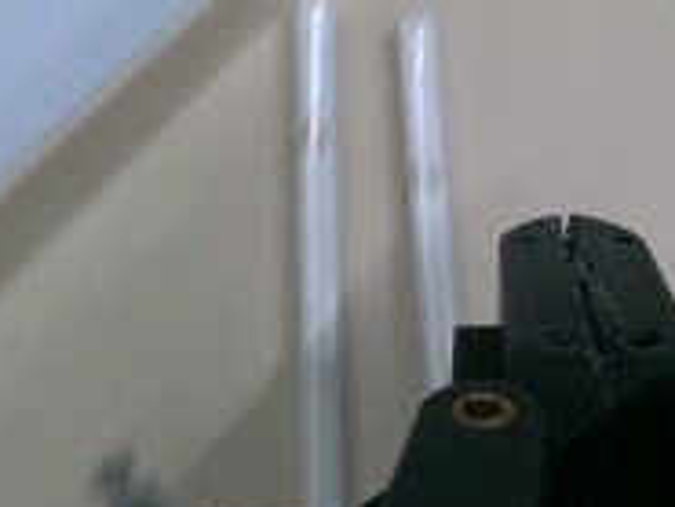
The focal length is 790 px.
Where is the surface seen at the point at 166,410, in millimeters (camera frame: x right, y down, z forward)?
(-27, 25, 135)

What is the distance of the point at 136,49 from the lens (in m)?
0.162

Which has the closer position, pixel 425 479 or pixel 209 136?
pixel 425 479

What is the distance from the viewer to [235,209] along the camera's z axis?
5.79 inches

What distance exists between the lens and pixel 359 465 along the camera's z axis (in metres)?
0.131

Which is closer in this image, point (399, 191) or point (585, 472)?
point (585, 472)

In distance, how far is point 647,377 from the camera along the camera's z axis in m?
0.072

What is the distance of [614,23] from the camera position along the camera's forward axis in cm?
16.0

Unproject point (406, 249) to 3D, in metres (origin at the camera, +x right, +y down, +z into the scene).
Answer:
(0.013, -0.001, 0.144)

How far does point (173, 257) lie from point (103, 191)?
1.7cm

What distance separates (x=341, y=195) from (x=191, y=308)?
0.107 feet

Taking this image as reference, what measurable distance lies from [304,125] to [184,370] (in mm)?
49

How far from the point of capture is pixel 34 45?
0.532 feet

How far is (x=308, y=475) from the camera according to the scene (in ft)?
0.430

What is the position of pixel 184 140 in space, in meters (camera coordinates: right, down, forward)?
(-0.027, -0.021, 0.151)

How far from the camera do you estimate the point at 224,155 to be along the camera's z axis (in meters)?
0.150

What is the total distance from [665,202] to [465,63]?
0.049m

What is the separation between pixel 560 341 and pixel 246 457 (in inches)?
2.82

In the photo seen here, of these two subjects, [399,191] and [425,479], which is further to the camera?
[399,191]

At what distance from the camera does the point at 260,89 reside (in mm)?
155

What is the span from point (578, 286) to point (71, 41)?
0.118 meters
